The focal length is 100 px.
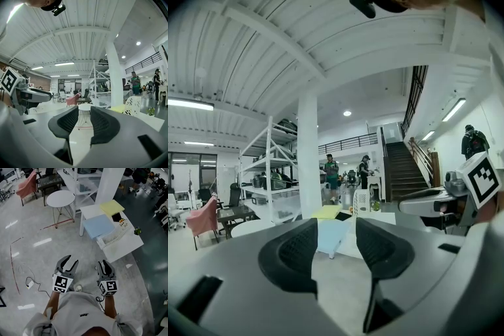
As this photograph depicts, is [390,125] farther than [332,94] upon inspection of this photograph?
Yes

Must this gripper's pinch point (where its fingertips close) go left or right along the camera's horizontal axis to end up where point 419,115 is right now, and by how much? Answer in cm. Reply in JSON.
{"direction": "right", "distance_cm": 273.5}

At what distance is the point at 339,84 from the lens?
1.360 metres

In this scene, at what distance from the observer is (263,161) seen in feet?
3.667

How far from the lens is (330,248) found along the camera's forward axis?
0.433 m

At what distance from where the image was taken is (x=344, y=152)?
748.6 centimetres

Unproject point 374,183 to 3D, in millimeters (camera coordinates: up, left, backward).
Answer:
(-539, -1286, -3176)

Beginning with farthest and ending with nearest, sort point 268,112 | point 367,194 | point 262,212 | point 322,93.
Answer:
point 268,112, point 322,93, point 262,212, point 367,194

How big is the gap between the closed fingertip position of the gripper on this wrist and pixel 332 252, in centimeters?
49.8

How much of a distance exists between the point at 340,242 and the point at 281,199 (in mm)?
1120

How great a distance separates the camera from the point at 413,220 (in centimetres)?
143.3

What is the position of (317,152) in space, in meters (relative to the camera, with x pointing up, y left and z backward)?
(0.257, 0.287, -1.552)

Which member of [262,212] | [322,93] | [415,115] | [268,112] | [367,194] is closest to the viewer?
[367,194]

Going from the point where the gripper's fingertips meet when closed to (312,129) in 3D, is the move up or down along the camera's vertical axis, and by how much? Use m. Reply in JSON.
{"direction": "up", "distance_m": 0.658}

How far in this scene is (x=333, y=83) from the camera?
133.5cm

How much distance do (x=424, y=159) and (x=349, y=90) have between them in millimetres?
5151

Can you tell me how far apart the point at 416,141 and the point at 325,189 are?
4.905 metres

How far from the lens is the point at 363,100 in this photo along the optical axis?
5.751 metres

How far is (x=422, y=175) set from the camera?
109.85 inches

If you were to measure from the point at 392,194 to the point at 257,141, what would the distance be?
11.648 ft

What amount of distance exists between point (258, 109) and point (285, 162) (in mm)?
1826

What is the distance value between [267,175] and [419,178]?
3.972m

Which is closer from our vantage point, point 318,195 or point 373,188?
point 318,195

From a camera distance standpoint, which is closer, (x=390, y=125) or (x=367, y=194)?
(x=367, y=194)

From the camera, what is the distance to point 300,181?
1388 millimetres

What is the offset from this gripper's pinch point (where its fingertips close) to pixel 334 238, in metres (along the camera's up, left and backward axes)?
(-0.375, 0.017, -0.418)

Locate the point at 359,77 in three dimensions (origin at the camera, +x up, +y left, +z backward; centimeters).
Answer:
(141.9, -36.5, -122.1)
